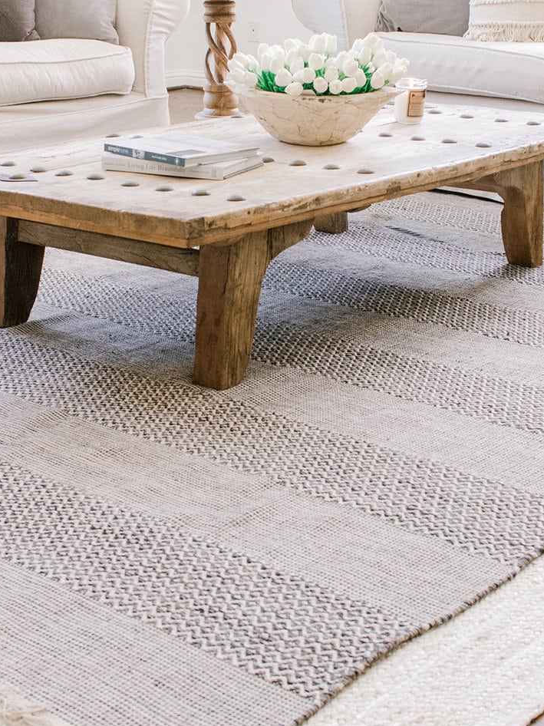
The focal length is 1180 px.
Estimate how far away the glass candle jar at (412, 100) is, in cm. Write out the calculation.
Opposite edges: (412, 77), (407, 123)
Real span ≈ 11.2 cm
Span in pixels = sqrt((412 - 407)^2 + (123 - 77)^2) = 46 px
Distance from the camera = focal length * real span / span in pixels = 1180 * 11.2 / 46 = 287.3 cm
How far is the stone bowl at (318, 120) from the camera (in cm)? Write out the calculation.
Opposite edges: (238, 92), (399, 93)
Real span ≈ 33.5 cm
Span in pixels = sqrt((399 - 238)^2 + (93 - 92)^2) = 161 px
Distance from the camera = focal length * real span / span in pixels = 1180 * 33.5 / 161 = 245.5 cm
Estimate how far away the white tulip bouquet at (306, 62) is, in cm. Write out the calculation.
Opposite edges: (228, 68), (408, 64)
Real span ≈ 37.4 cm
Span in pixels = sqrt((408 - 228)^2 + (68 - 64)^2) = 180 px
Distance from the camera = focal length * real span / span in pixels = 1180 * 37.4 / 180 = 245.2 cm
